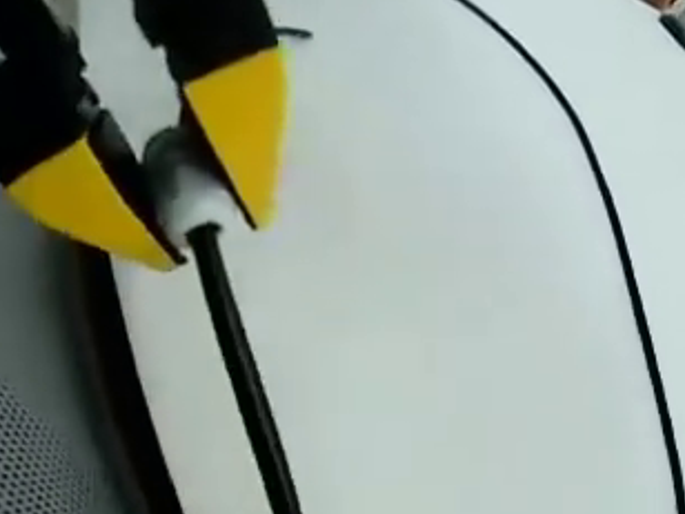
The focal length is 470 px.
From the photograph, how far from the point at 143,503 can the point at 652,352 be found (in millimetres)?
320

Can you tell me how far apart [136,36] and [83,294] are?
6.59 inches

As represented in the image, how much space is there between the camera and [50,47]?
70mm

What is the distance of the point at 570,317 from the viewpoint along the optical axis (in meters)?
0.253

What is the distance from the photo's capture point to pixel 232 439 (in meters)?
0.168

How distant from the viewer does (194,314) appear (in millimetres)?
186

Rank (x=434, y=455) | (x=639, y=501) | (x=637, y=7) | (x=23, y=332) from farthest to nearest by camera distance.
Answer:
1. (x=637, y=7)
2. (x=639, y=501)
3. (x=434, y=455)
4. (x=23, y=332)

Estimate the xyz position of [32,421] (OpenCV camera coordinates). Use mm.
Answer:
(-124, 60, 149)

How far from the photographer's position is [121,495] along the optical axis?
0.152m

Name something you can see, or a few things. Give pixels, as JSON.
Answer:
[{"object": "pale cable gland", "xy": [187, 190]}, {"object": "black cable", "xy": [236, 354]}]

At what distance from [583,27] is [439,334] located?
0.484 m

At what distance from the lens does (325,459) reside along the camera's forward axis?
17.6cm

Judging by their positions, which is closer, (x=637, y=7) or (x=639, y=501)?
(x=639, y=501)

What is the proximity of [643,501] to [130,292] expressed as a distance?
31.0 cm

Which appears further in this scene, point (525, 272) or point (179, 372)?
point (525, 272)

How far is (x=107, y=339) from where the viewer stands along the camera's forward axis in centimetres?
17.7

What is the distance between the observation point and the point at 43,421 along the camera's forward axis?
15.1 centimetres

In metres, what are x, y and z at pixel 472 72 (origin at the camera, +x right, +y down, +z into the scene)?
(0.097, -0.142, 0.327)
